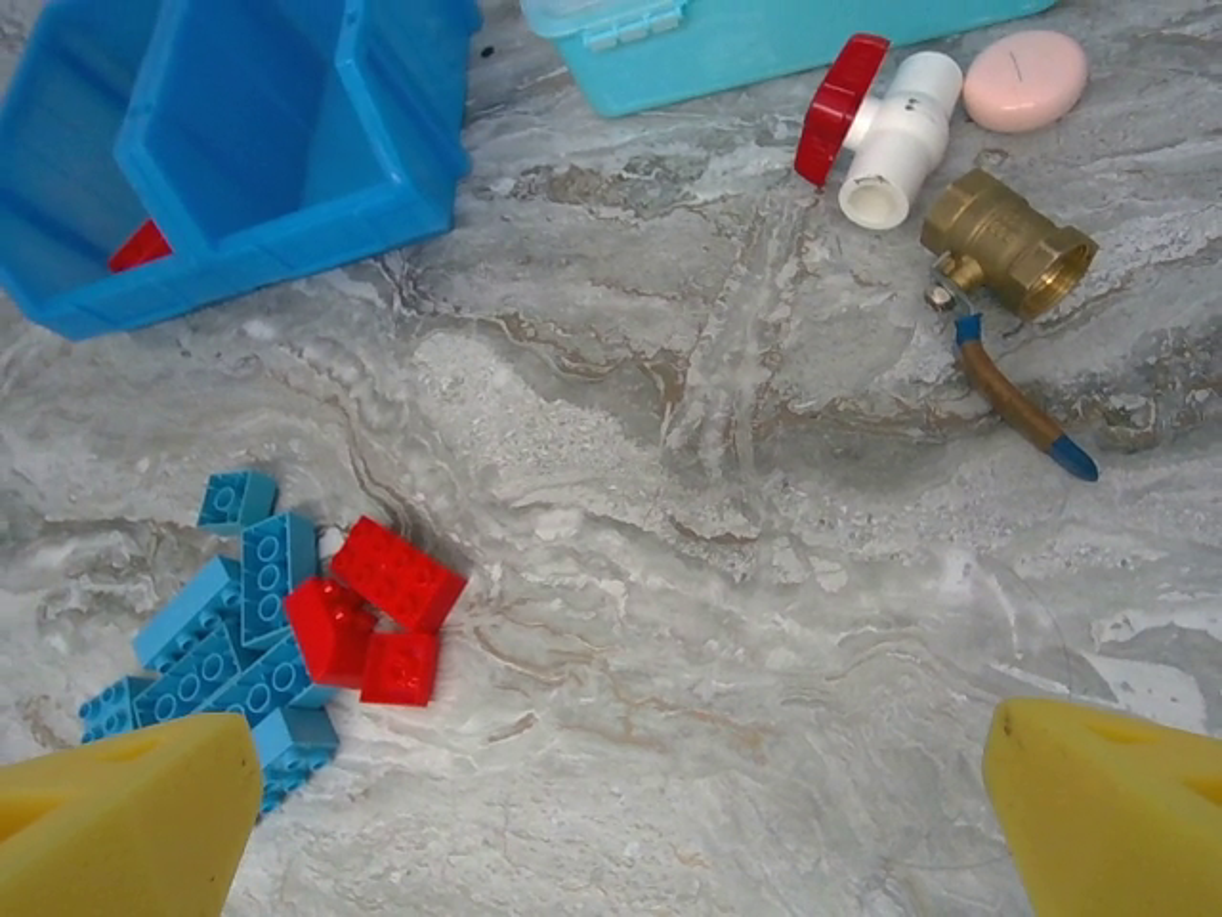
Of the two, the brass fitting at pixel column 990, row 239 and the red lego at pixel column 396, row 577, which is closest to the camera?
The brass fitting.
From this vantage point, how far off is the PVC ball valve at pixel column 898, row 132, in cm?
31.7 cm.
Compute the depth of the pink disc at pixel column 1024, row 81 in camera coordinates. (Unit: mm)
325 mm.
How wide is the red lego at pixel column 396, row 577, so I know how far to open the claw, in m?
0.032 m.
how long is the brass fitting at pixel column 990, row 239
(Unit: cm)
6.4 cm.
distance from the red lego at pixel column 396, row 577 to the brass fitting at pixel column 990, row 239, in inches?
11.5 in.
